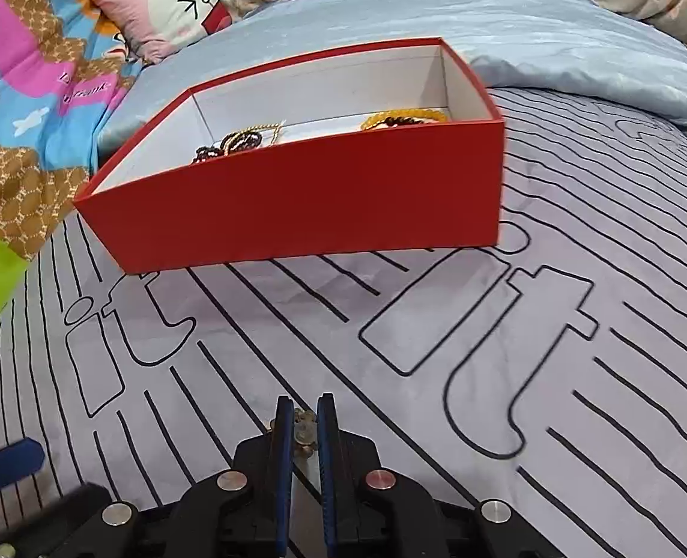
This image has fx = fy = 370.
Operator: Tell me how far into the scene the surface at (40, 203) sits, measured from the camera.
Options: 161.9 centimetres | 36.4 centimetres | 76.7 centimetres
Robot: 36.4 centimetres
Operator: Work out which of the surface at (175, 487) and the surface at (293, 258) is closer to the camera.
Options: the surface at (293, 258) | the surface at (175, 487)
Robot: the surface at (175, 487)
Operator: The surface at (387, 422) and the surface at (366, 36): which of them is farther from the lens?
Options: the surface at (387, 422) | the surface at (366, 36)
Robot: the surface at (366, 36)
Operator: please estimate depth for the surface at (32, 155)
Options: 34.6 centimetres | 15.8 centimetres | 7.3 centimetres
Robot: 34.6 centimetres
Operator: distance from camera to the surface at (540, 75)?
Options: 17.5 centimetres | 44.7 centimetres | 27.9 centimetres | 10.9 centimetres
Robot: 27.9 centimetres
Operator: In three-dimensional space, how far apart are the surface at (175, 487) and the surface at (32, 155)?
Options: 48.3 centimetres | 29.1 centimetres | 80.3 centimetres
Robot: 48.3 centimetres
